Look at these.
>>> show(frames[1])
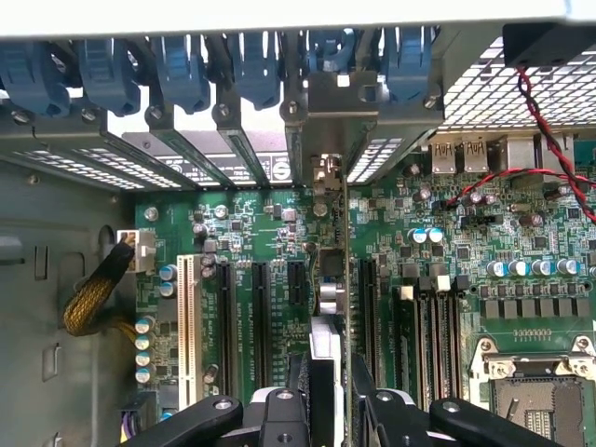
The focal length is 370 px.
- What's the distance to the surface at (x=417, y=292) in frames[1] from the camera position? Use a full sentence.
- Looking through the camera, the surface at (x=417, y=292) in frames[1] is about 7.9 inches away.
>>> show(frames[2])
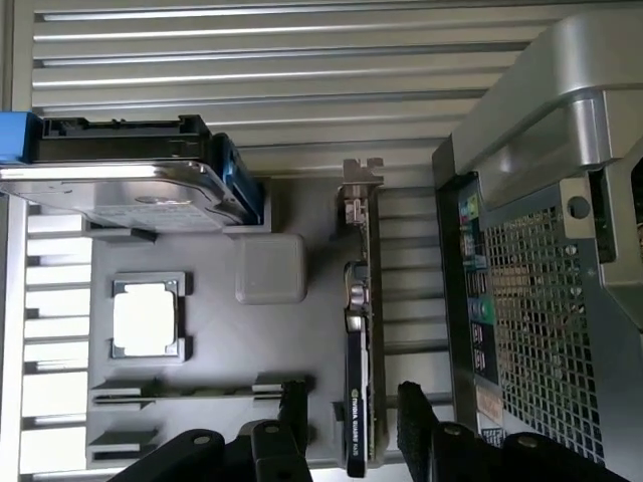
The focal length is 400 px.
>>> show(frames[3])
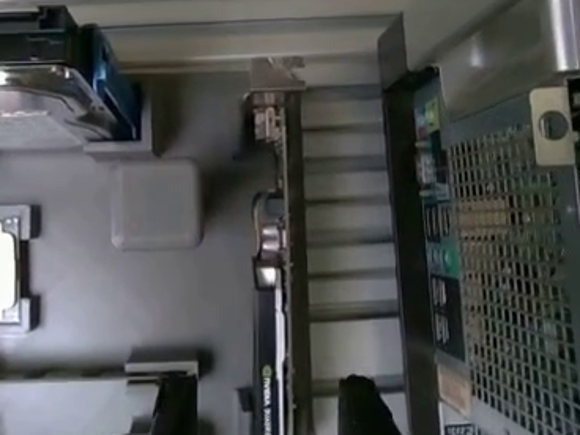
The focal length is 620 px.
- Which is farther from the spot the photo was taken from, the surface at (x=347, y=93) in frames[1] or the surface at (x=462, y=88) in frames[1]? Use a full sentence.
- Of the surface at (x=347, y=93) in frames[1] and the surface at (x=462, y=88) in frames[1], the one farther from the camera is the surface at (x=462, y=88) in frames[1].
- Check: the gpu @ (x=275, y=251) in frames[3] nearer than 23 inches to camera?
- Yes
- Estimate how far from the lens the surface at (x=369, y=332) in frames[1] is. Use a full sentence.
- The camera is separated from the surface at (x=369, y=332) in frames[1] by 8.3 inches.
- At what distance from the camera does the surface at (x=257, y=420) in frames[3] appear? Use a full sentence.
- The distance between the lens and the surface at (x=257, y=420) in frames[3] is 10.4 inches.
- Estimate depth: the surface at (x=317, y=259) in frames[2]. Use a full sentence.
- The depth of the surface at (x=317, y=259) in frames[2] is 11.8 inches.
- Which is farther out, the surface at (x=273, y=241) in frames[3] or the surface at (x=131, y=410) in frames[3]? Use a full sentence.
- Between the surface at (x=273, y=241) in frames[3] and the surface at (x=131, y=410) in frames[3], the greater distance from the camera belongs to the surface at (x=131, y=410) in frames[3].
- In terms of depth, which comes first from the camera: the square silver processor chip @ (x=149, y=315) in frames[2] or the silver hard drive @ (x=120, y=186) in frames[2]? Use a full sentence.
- The square silver processor chip @ (x=149, y=315) in frames[2] and the silver hard drive @ (x=120, y=186) in frames[2] differ in depth, and the closer of them is the silver hard drive.
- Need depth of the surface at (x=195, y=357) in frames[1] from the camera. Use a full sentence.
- The depth of the surface at (x=195, y=357) in frames[1] is 7.9 inches.
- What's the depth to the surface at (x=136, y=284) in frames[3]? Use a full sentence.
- The surface at (x=136, y=284) in frames[3] lies at roughly 12.8 inches from the camera.
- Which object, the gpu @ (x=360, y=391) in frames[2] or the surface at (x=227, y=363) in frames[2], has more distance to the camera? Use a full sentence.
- Given the gpu @ (x=360, y=391) in frames[2] and the surface at (x=227, y=363) in frames[2], the farther one from the lens is the surface at (x=227, y=363) in frames[2].
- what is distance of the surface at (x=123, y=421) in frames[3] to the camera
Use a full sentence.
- The distance from the camera to the surface at (x=123, y=421) in frames[3] is 12.6 inches.
